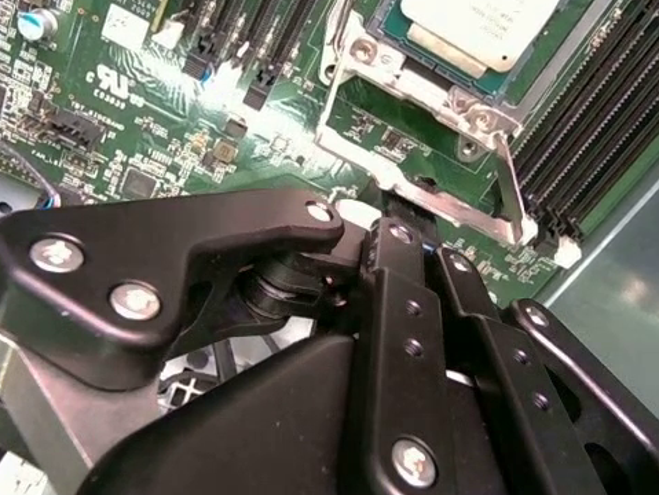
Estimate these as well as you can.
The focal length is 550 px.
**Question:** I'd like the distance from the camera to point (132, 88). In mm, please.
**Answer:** 190 mm.

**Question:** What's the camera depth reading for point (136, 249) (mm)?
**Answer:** Roughly 80 mm from the viewpoint.

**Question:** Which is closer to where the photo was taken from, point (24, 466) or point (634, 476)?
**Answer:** Going with point (634, 476).

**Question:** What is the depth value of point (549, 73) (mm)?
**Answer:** Close to 177 mm.

